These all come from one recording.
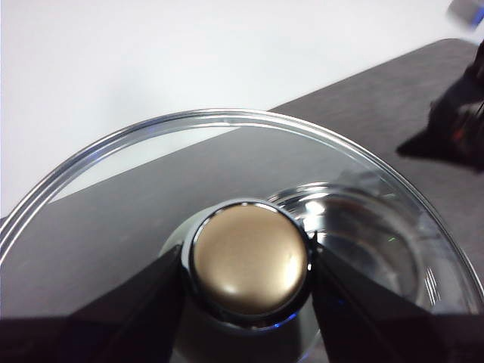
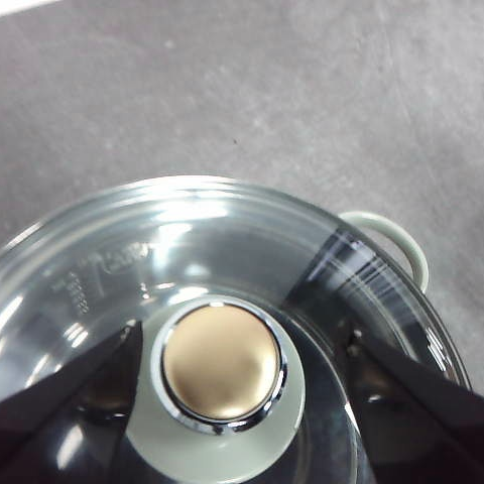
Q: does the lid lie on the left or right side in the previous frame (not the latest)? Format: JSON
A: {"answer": "left"}
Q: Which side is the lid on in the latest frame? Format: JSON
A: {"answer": "left"}
